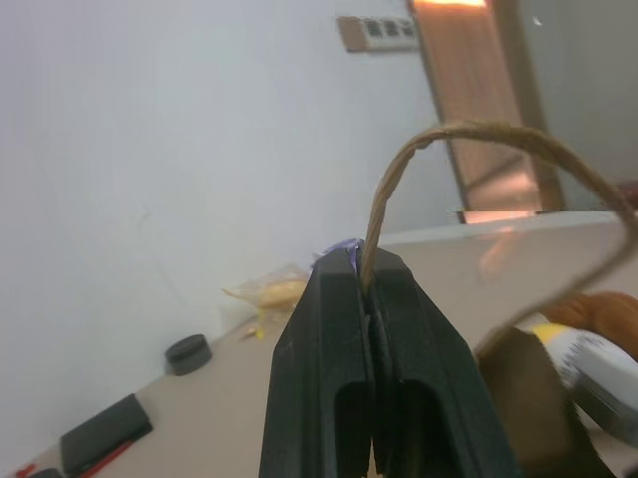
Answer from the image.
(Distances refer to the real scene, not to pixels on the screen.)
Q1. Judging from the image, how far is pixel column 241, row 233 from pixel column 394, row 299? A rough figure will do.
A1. about 735 mm

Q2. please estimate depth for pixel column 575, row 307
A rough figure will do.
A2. about 316 mm

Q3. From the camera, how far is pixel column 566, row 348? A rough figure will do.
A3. about 270 mm

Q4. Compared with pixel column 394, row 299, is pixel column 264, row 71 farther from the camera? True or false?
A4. true

